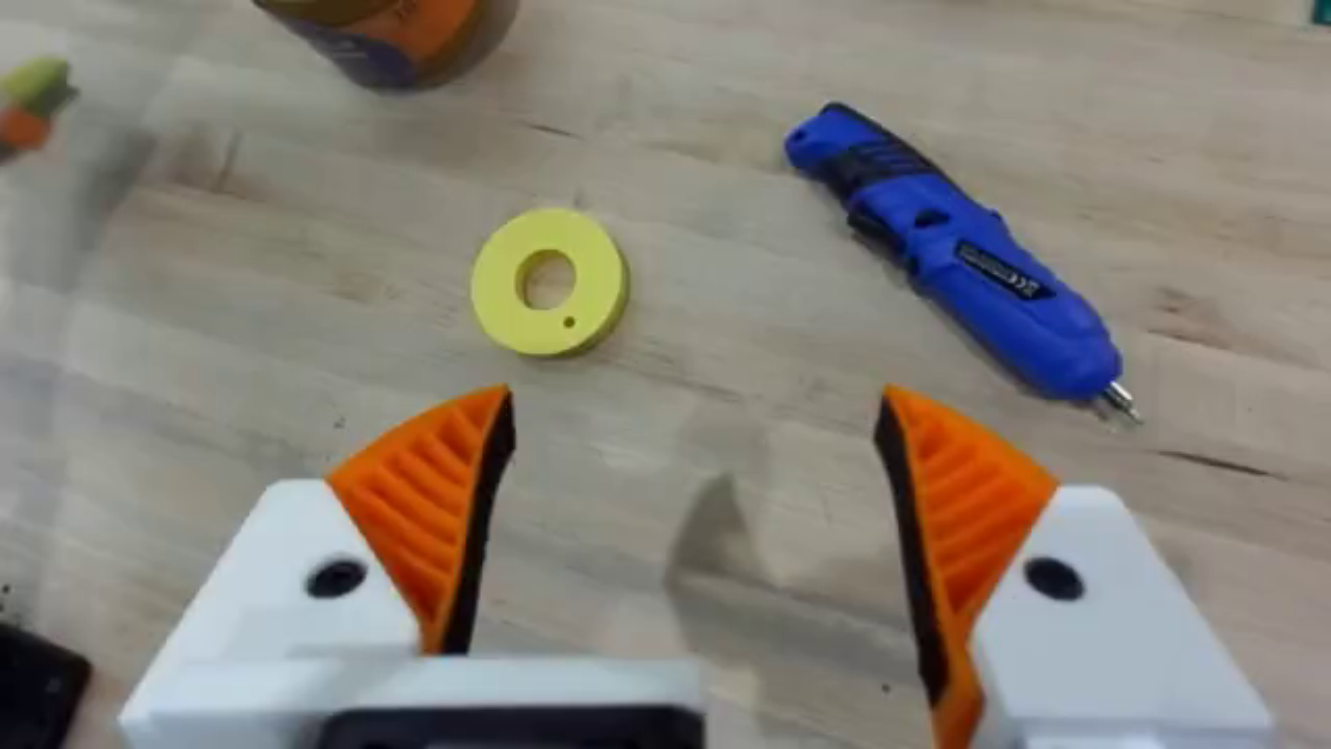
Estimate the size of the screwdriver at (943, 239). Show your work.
Actual size ≈ 22.8 cm
Edges: (815, 115), (1129, 419)
Size in the image = sqrt((1129 - 815)^2 + (419 - 115)^2) = 437 px
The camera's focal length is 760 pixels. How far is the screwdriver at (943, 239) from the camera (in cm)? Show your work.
Distance from the camera = focal length * actual size / size in the image = 760 * 22.8 / 437 = 39.7 cm
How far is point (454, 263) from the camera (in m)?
0.466
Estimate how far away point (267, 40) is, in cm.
52.7
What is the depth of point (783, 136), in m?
0.452
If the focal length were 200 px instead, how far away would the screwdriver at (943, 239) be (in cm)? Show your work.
Distance from the camera = focal length * actual size / size in the image = 200 * 22.8 / 437 = 10.4 cm
